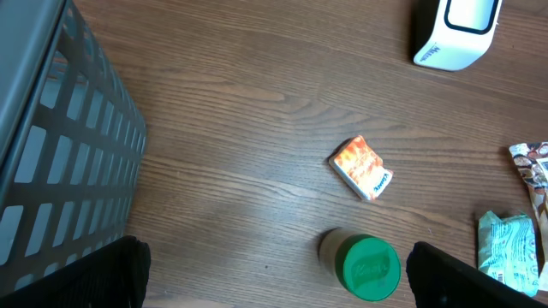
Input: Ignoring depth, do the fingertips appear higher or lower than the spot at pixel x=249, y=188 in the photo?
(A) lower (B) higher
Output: A
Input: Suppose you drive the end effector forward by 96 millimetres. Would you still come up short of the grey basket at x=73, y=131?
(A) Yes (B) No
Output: B
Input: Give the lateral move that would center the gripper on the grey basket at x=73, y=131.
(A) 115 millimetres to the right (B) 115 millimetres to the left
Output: B
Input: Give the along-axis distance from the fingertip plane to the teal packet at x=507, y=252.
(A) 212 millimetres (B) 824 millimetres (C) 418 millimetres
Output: A
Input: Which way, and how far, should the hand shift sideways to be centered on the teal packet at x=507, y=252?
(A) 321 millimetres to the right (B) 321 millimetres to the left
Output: A
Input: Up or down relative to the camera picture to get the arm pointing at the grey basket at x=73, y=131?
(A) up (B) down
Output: A
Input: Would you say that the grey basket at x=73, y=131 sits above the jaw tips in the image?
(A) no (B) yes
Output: B
